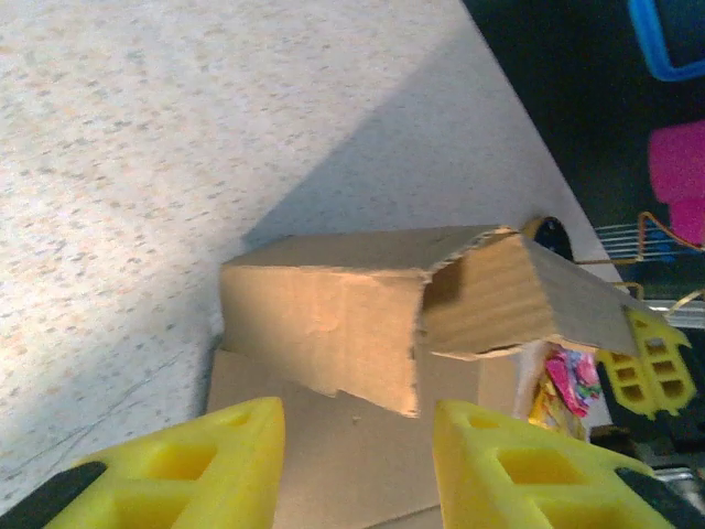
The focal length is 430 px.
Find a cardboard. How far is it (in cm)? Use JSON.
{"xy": [342, 313], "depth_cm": 17.3}
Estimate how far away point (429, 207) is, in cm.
41.6
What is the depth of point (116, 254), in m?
0.227
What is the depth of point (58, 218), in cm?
21.0
